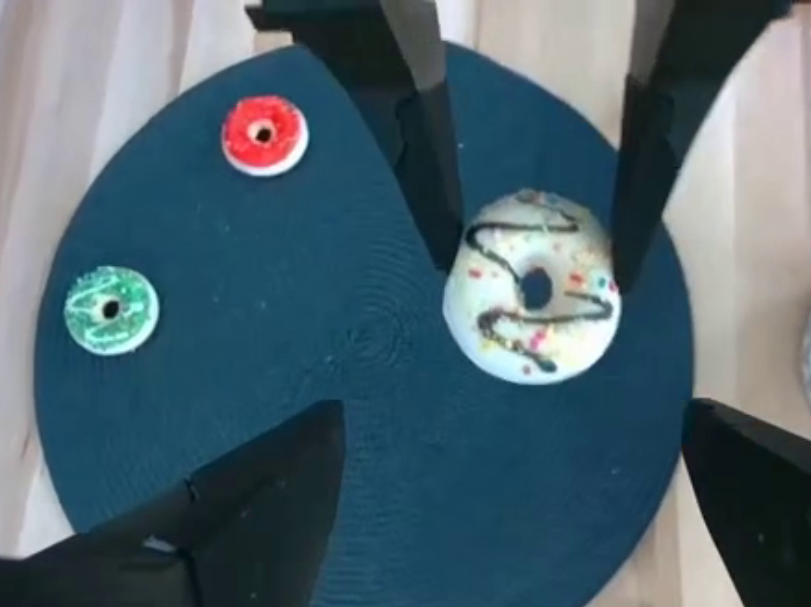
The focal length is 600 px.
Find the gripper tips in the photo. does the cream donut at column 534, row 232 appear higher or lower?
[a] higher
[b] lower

a

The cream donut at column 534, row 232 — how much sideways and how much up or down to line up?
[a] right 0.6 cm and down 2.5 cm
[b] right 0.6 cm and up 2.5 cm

b

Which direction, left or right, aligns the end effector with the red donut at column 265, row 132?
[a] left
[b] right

a

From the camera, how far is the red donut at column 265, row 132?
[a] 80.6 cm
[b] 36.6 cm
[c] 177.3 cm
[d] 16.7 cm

b

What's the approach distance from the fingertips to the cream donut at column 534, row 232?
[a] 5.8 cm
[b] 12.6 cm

a

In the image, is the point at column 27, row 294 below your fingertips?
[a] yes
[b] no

b

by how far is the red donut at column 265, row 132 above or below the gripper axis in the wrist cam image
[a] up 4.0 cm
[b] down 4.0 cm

a

